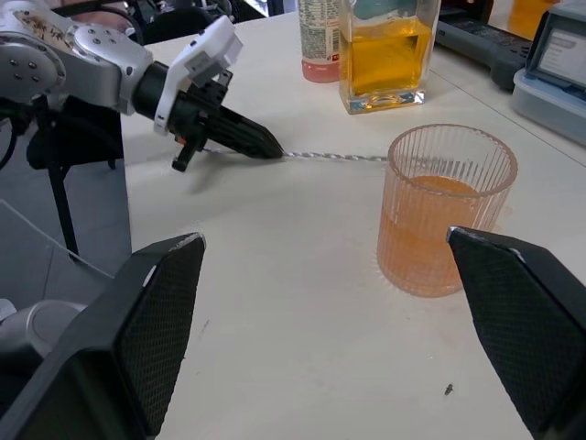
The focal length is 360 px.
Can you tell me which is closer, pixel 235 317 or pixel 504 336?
pixel 504 336

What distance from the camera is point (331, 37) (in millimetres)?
421

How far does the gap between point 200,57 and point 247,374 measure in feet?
0.77

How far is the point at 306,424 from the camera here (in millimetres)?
193

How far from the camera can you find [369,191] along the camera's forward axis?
31.7cm

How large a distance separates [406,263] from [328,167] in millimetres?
143

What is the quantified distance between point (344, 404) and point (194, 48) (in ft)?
0.90

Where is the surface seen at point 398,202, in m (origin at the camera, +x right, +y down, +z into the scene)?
(0.061, -0.008, 0.206)

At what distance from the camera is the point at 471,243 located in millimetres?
93

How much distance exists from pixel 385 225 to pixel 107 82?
10.12 inches

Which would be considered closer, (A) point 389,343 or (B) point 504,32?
(A) point 389,343

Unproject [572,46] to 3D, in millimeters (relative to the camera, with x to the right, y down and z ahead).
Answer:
(257, -155, 326)

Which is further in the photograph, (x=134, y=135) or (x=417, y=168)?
(x=134, y=135)

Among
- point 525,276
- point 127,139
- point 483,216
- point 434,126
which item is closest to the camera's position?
point 525,276

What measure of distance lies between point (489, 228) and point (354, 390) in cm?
12.0

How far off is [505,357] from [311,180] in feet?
0.86

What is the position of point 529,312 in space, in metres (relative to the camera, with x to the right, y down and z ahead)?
(0.047, 0.019, 0.069)

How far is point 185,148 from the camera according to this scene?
1.081 ft

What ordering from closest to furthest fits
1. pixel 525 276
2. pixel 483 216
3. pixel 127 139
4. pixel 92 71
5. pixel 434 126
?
pixel 525 276 → pixel 483 216 → pixel 434 126 → pixel 92 71 → pixel 127 139

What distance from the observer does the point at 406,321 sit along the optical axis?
0.23m

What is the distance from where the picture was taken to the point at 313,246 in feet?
0.91

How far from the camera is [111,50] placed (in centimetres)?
29.9

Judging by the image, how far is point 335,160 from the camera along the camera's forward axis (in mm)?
350
